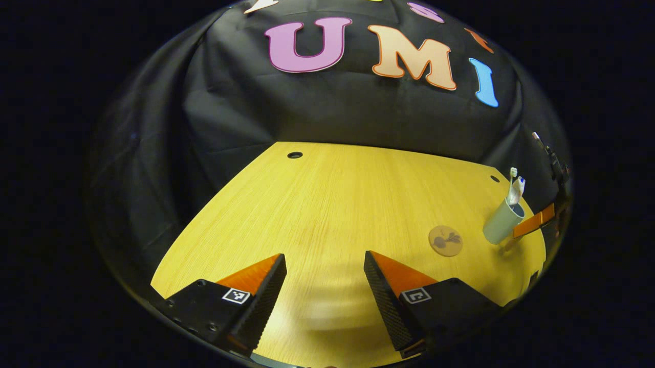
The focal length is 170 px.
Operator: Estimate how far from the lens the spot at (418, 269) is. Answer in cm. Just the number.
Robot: 20.6
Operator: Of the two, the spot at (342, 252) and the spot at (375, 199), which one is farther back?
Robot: spot at (375, 199)
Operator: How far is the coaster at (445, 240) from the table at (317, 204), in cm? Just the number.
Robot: 28.0
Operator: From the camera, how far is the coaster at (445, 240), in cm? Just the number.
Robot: 24.0
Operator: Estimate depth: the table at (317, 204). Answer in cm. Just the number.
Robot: 34.4
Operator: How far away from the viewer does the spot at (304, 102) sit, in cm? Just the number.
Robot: 52.2
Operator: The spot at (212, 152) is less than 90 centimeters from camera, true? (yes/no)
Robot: Yes
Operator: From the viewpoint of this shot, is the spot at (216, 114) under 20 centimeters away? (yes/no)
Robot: No
